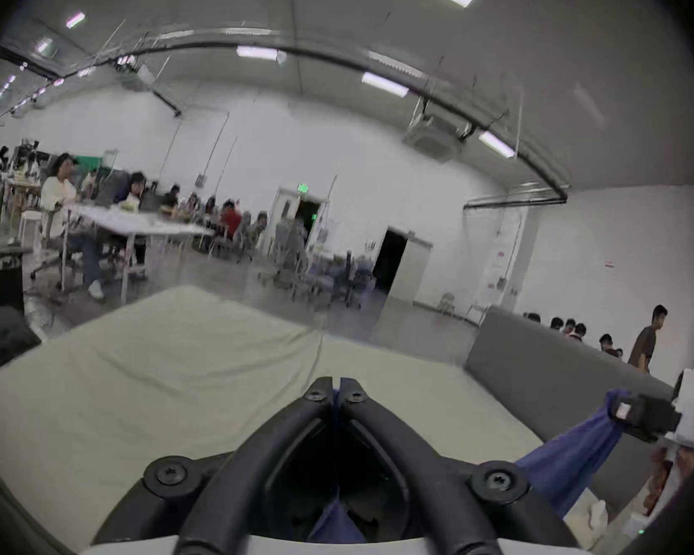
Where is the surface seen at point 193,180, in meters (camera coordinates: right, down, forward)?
(-4.987, -3.157, 6.212)

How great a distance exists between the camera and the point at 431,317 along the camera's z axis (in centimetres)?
631.5

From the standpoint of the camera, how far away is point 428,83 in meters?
3.90

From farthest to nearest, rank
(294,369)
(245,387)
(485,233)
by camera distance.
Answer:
(485,233) → (294,369) → (245,387)

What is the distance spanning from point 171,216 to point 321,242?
424.0 cm

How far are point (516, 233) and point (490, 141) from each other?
10.774ft

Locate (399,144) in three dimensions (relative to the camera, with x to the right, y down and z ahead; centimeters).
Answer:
(169.9, -426.3, 672.5)

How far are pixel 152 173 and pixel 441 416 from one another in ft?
31.90

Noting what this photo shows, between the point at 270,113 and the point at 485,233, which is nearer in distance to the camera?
the point at 270,113

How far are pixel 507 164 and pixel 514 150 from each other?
137.23 inches

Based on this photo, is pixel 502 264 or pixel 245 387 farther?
pixel 502 264

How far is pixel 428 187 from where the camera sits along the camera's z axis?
278.06 inches

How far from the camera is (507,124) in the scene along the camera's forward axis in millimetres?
3798

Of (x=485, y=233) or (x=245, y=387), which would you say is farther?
(x=485, y=233)

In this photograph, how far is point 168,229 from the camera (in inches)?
54.89

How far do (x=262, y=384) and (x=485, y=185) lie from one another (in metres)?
9.10

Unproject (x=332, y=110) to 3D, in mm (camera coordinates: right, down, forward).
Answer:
(-421, -5342, 6320)

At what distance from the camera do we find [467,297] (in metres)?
7.78

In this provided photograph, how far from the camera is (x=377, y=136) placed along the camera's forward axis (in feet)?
21.73

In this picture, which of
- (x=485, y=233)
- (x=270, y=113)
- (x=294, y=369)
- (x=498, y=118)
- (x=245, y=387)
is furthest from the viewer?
(x=485, y=233)

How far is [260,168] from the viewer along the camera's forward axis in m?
6.46

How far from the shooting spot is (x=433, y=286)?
763.3 centimetres

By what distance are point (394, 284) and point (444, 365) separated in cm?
605.0
